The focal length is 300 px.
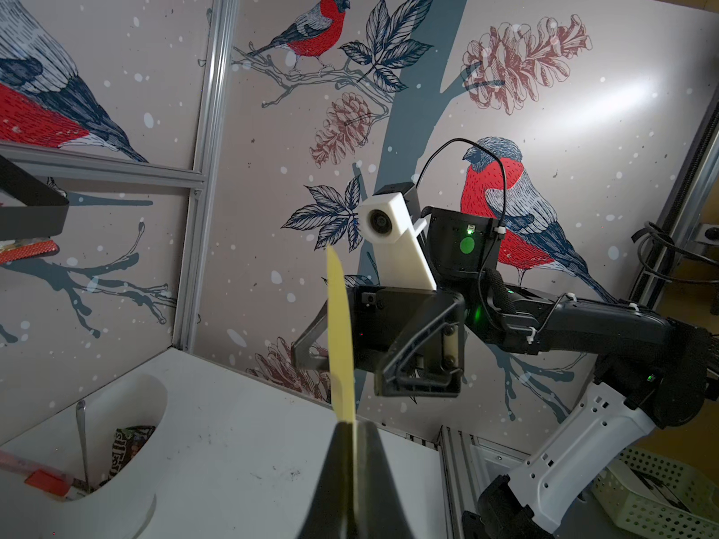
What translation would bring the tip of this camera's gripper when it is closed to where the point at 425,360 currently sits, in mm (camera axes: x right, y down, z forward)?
(46, 12, 120)

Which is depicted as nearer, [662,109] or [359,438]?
[359,438]

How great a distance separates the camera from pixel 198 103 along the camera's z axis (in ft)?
2.289

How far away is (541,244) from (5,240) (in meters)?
0.837

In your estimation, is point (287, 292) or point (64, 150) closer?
point (64, 150)

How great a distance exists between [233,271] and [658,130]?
0.986 meters

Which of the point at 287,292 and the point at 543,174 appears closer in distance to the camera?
the point at 543,174

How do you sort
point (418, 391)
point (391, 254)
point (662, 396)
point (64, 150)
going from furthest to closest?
point (64, 150), point (662, 396), point (391, 254), point (418, 391)

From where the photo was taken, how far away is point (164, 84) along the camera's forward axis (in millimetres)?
605

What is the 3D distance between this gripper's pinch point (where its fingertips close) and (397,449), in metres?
0.664

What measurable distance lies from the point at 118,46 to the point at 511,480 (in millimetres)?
902

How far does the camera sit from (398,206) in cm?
22.1

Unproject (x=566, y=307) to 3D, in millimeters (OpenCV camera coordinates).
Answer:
(222, 38, 324)

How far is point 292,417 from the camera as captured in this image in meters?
0.677

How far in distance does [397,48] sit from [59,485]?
0.841 meters

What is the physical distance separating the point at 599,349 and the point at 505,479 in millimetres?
246

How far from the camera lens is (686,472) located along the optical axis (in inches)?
29.56

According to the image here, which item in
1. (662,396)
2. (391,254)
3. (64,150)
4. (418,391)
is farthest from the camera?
(64,150)

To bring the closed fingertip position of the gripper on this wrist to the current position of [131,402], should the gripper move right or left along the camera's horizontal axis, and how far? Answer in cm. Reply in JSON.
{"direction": "left", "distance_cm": 31.8}

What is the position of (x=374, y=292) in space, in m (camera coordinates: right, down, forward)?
(0.013, 0.019, 0.267)

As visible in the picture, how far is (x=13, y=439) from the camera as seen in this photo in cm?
48.1

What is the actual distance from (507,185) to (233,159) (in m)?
0.645

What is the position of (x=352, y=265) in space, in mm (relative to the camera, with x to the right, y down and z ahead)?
(-18, -9, 744)

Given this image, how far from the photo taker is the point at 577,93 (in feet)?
1.973

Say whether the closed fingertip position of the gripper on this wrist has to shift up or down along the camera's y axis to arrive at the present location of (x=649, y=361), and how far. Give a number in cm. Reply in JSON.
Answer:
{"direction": "down", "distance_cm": 5.5}

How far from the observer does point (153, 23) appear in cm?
54.7

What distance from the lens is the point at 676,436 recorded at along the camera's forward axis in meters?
0.748
